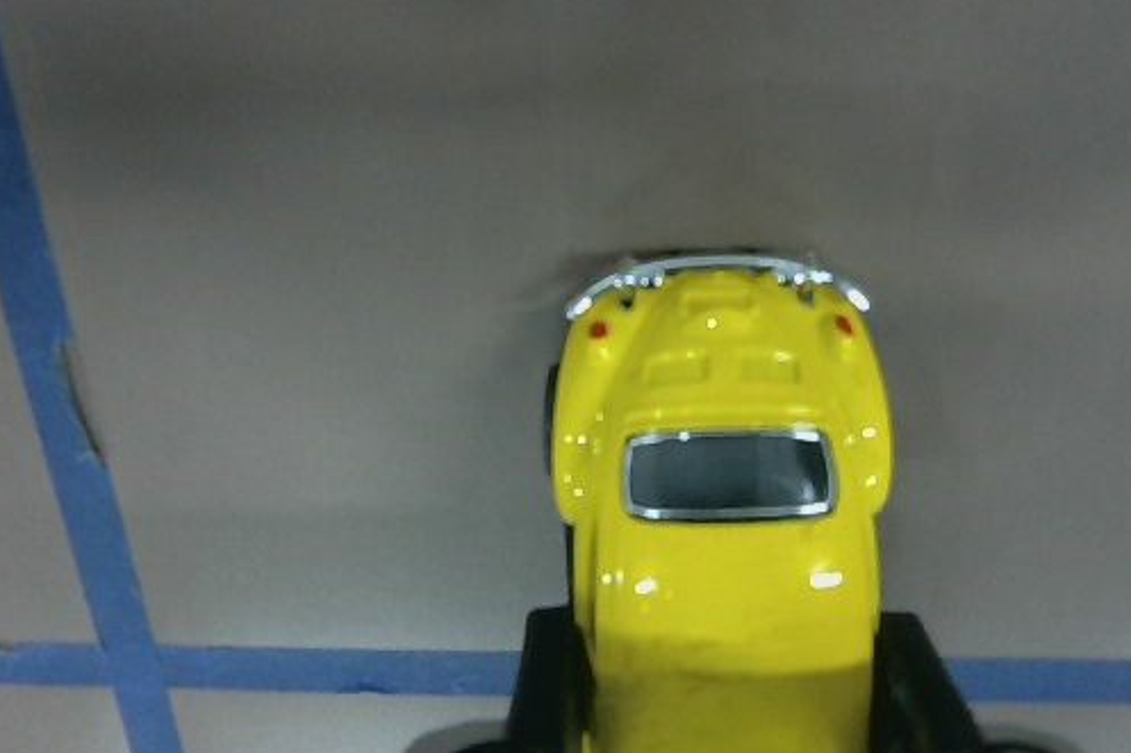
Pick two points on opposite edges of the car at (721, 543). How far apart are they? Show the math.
Actual size ≈ 4.1 cm
Endpoints: (570, 543), (874, 543)
Size in the image = 874 − 570 = 304 px
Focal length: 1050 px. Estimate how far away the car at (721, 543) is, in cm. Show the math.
Distance from the camera = focal length × actual size / size in the image = 1050 × 4.1 / 304 = 14.2 cm
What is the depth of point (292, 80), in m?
0.14
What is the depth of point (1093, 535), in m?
0.17
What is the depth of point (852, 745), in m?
0.13
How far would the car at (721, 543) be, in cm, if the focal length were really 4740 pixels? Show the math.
Distance from the camera = focal length × actual size / size in the image = 4740 × 4.1 / 304 = 63.9 cm
